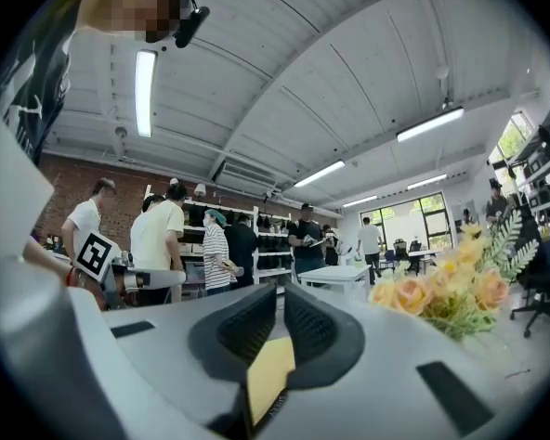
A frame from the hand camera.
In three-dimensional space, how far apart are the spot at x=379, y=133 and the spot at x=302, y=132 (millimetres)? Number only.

1470

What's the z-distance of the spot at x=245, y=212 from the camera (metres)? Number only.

2.876

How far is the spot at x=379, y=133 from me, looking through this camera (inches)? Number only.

75.5

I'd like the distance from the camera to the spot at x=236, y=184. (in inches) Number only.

129.8

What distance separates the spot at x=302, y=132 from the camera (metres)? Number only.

2.136

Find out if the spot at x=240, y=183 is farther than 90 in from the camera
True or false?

true

